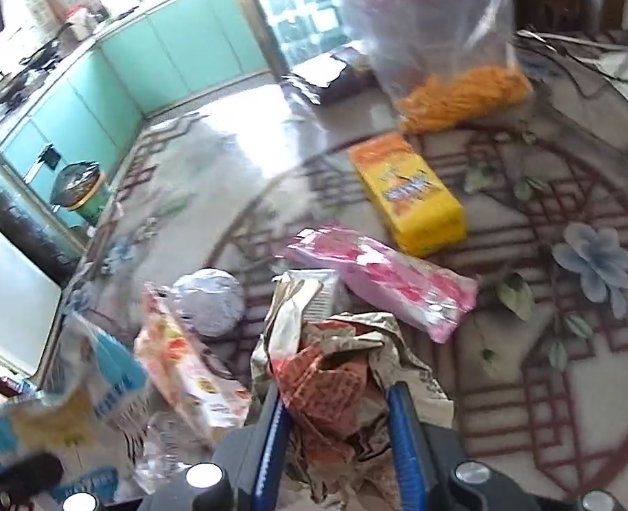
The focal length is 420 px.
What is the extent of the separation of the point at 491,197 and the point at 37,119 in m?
2.330

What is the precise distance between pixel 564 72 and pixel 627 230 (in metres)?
0.283

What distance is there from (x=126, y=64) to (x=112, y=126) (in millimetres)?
456

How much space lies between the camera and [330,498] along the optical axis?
13.2 centimetres

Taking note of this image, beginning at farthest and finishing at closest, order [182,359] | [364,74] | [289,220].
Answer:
[364,74] → [289,220] → [182,359]

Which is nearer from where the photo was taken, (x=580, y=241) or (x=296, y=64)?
(x=580, y=241)

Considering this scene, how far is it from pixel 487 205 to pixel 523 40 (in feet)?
1.210

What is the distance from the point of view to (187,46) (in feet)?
7.904

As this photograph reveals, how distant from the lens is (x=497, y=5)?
366 millimetres

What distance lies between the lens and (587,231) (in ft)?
1.011

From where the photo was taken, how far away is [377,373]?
0.367 ft

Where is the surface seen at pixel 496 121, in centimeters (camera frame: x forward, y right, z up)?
(43.0, 20.3, 15.5)

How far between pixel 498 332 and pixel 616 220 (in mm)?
159

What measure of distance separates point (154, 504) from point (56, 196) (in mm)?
2246

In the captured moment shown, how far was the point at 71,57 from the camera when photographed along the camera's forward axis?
214.5 centimetres

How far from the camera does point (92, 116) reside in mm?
2293

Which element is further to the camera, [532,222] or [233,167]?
[233,167]

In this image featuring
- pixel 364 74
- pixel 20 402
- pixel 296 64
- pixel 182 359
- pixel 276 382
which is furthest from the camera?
pixel 296 64

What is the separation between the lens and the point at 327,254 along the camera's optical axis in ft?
1.119

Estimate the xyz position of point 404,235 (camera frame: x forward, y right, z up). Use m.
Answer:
(0.328, 0.071, 0.016)

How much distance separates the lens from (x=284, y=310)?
132mm

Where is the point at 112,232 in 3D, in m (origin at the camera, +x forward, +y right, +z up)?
(0.556, -0.287, 0.037)

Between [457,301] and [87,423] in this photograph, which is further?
[457,301]
